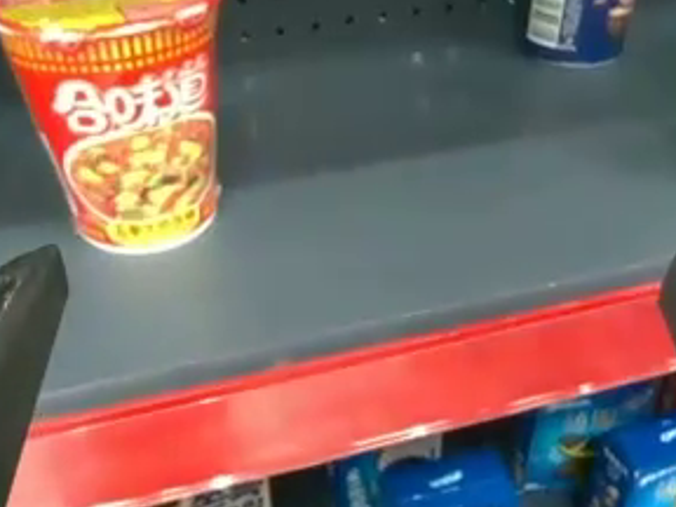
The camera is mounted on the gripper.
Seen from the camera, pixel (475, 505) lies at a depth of 55.5 cm.
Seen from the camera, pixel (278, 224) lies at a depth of 36.7 cm.
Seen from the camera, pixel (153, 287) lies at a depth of 32.8 cm.
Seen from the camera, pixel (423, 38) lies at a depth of 56.0 cm.
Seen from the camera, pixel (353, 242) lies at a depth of 35.6 cm.
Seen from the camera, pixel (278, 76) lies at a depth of 51.1 cm.
